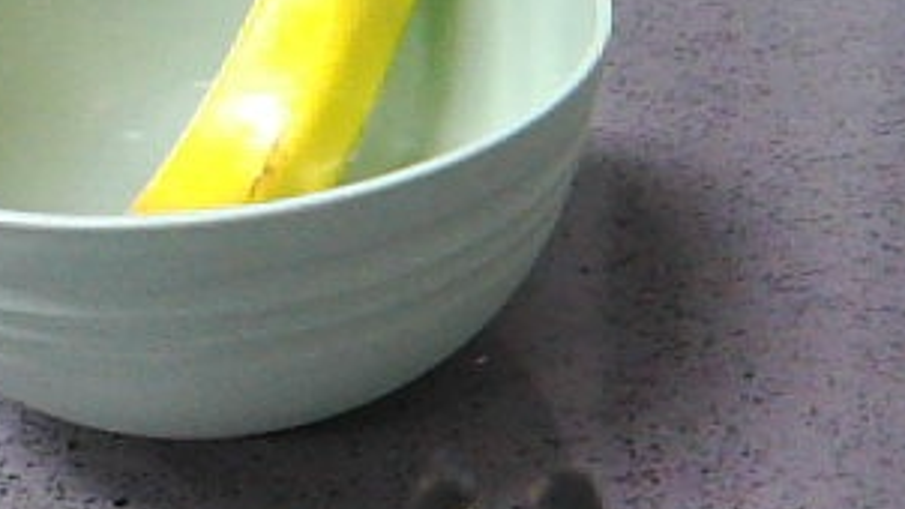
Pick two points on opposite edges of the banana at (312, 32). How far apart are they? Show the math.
True size ≈ 4.0 cm
Edge pixels: (255, 0), (386, 73)
Apparent size = √((386 − 255)² + (73 − 0)²) = 150 px
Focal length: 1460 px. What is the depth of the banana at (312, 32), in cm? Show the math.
Distance from the camera = focal length × true size ÷ apparent size = 1460 × 4.0 ÷ 150 = 38.9 cm
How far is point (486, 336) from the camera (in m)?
0.394
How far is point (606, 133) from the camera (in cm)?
49.6
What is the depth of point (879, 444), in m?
0.353
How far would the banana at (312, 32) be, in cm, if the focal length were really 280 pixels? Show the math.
Distance from the camera = focal length × true size ÷ apparent size = 280 × 4.0 ÷ 150 = 7.5 cm
